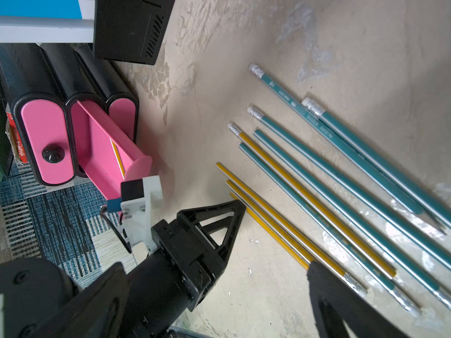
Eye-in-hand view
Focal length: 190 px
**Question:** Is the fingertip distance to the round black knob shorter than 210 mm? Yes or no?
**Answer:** no

